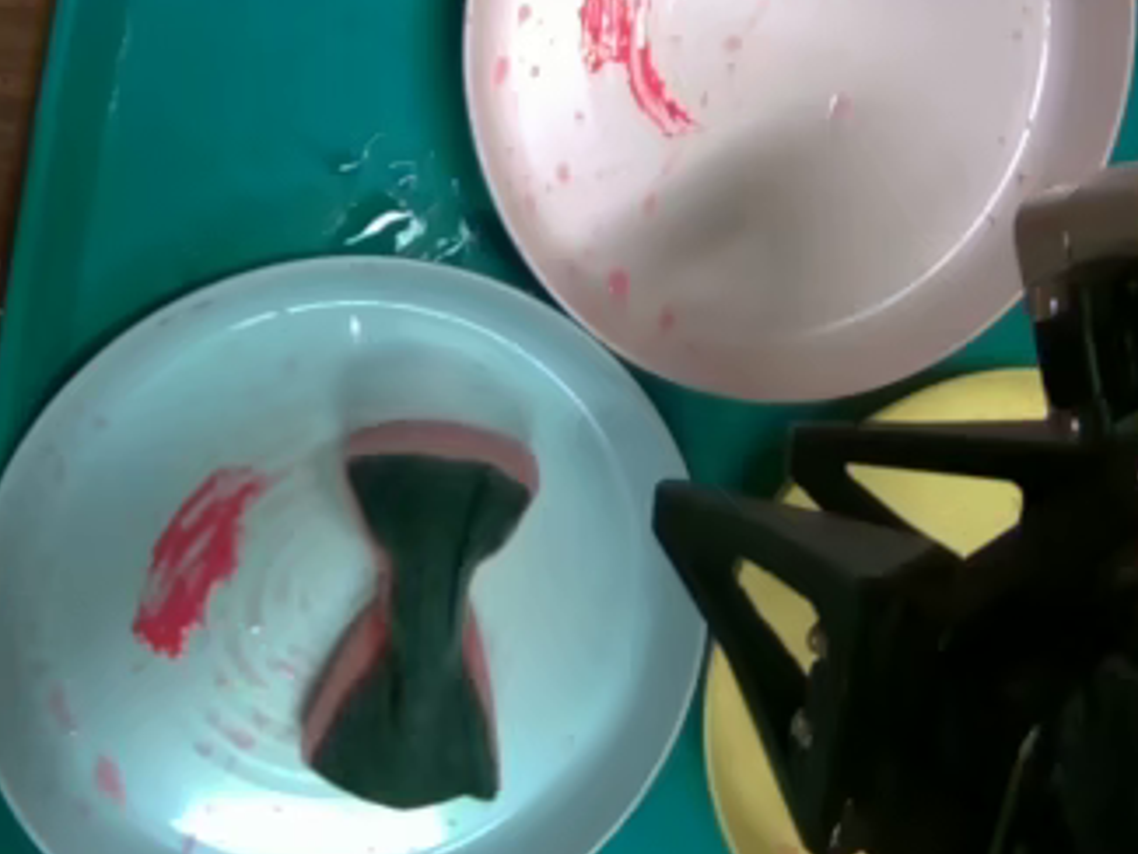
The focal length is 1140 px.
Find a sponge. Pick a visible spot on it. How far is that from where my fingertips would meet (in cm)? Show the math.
Where the fingertips would meet: pixel (509, 706), depth: about 9.5 cm
Sponge: pixel (397, 719), depth: about 28.0 cm
Ahead = object depth - fingertip depth = 28.0 - 9.5 = 18.5 cm
Right of the fingertips: about -3.0 cm
Down from the fingertips: about 6.9 cm
Total distance = sqrt(ahead^2 + right^2 + down^2) = sqrt(18.5^2 + (-3.0)^2 + 6.9^2) = 20.0 cm
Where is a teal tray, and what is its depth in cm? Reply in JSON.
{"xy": [250, 141], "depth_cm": 28.9}
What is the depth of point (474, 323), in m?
0.30
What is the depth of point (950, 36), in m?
0.32
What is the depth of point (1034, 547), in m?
0.19
